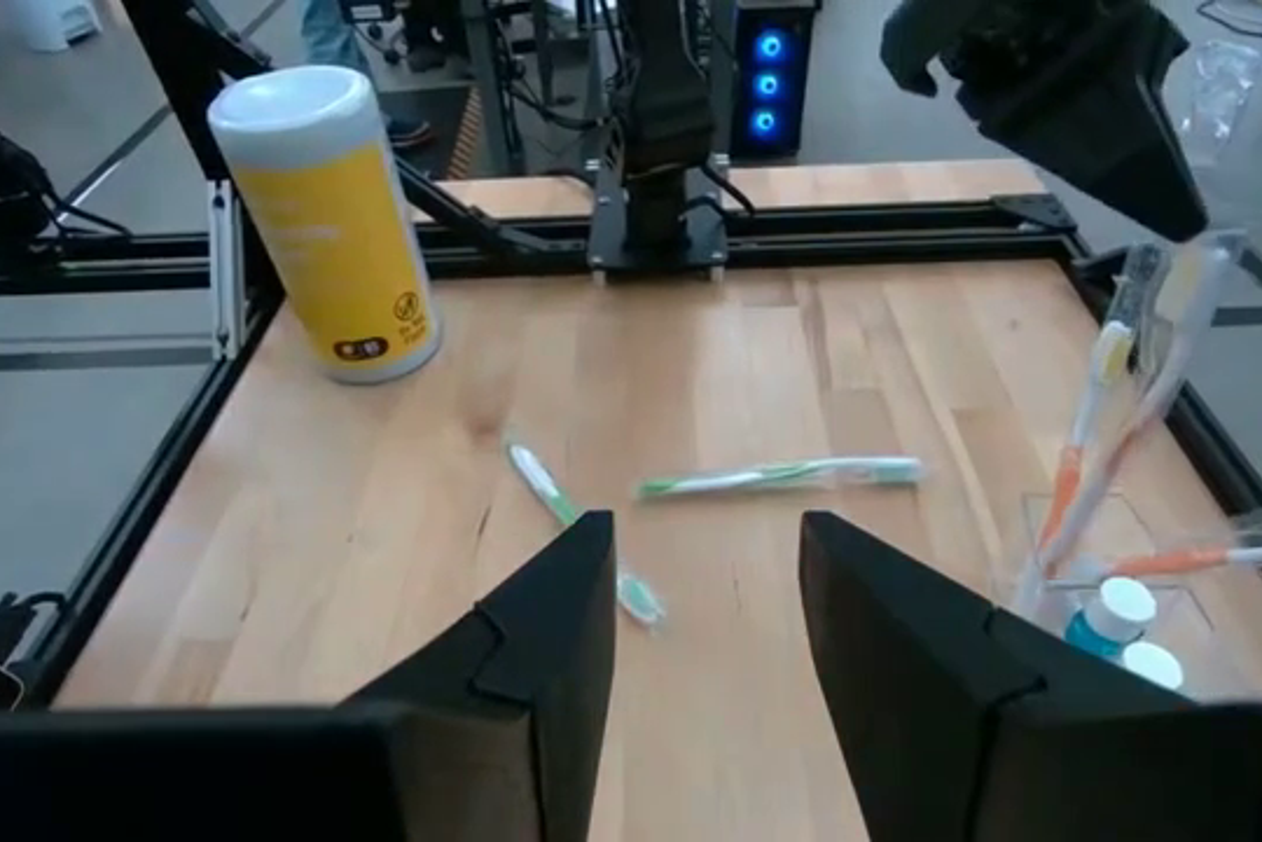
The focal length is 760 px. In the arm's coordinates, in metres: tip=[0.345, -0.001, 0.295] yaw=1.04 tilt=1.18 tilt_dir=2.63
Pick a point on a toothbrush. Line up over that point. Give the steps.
Toothbrush: pixel (636, 597)
Going straight down, the gripper lands: below the image
Error right in the image ≈ -0.032 m
Error up in the image ≈ 0.190 m
Image right, in the arm's axes = (cos(yaw), sin(yaw)) = (cos(1.04), sin(1.04)) = (0.506, 0.862)
Image up, in the arm's axes = (-sin(yaw), cos(yaw)) = (-0.862, 0.506)
Move = error right * image right + error up * image up = -0.032 * (0.506, 0.862) + 0.190 * (-0.862, 0.506) = (-0.180, 0.069) m
Goal = tip + move = (0.345, -0.001) + (-0.180, 0.069) = (0.165, 0.068) m
Length of the move = sqrt((-0.180)^2 + 0.069^2) = 0.193 m
Lined up before the move (within 0.02 m)? 0.193 >= 0.02, so no
